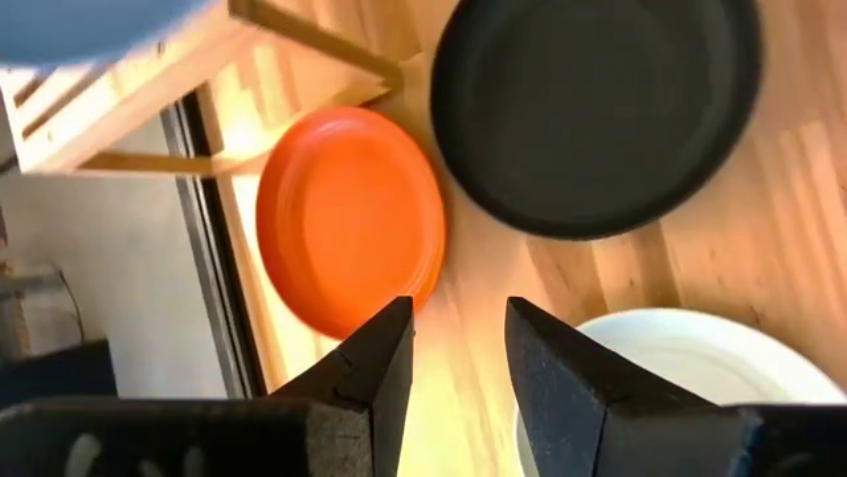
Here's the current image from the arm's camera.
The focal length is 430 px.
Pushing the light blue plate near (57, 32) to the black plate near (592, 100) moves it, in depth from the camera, farther
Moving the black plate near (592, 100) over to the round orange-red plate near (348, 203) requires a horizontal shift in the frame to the left.
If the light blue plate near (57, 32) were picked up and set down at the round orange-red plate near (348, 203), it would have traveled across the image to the right.
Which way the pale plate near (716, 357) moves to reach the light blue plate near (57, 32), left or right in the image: left.
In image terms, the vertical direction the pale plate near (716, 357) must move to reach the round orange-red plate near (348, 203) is up.
